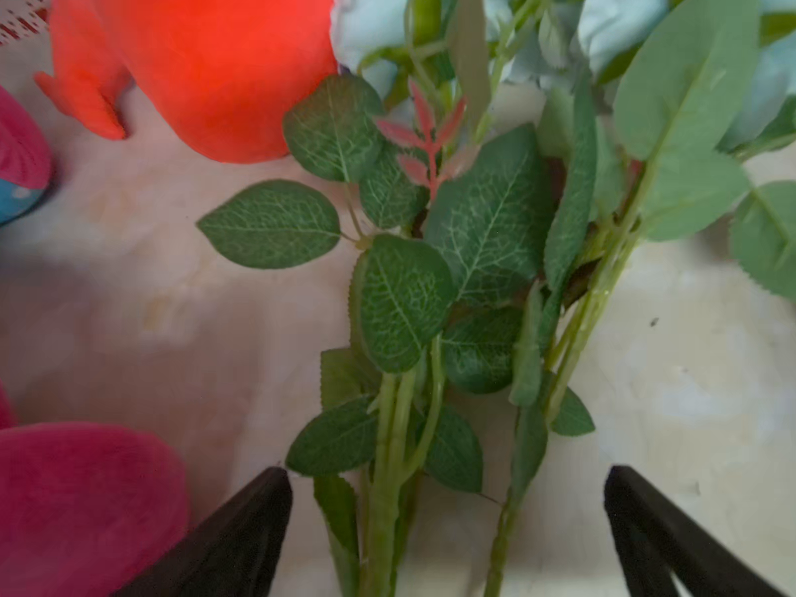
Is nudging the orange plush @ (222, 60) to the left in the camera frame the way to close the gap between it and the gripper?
no
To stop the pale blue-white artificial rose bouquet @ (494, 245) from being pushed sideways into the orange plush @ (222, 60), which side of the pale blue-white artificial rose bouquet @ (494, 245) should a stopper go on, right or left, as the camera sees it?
left
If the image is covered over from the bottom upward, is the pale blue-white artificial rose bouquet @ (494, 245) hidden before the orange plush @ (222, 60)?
yes
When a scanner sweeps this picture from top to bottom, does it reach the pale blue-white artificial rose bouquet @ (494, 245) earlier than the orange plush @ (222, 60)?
no
